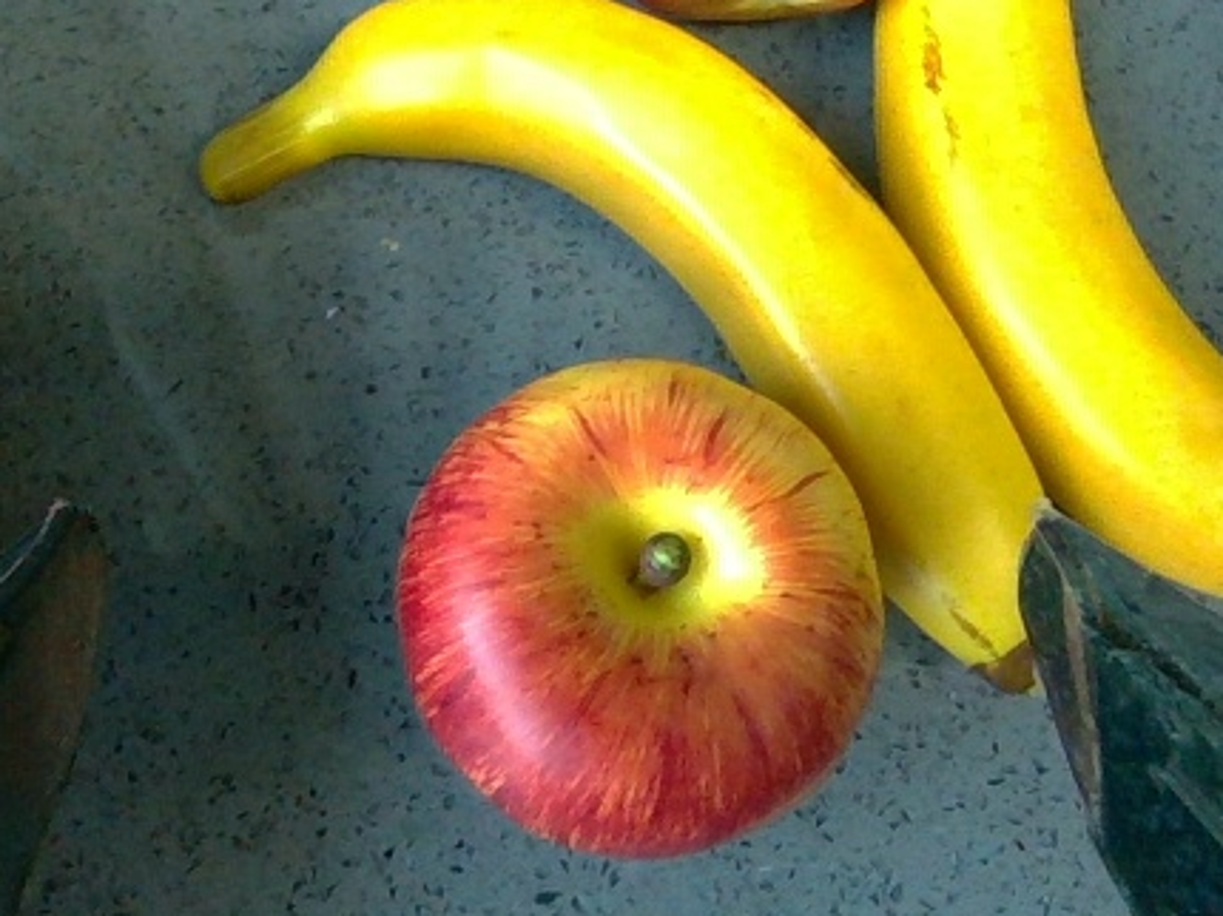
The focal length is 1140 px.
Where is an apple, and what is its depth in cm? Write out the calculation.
Pixel: (638, 593)
Endpoints: (594, 362), (683, 851)
Size in pixels = sqrt((683 - 594)^2 + (851 - 362)^2) = 497 px
Physical size: about 6.8 cm
Depth = focal length * physical size / size in pixels = 1140 * 6.8 / 497 = 15.6 cm
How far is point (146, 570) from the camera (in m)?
0.217
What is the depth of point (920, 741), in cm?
20.6
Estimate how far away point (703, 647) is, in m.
0.149
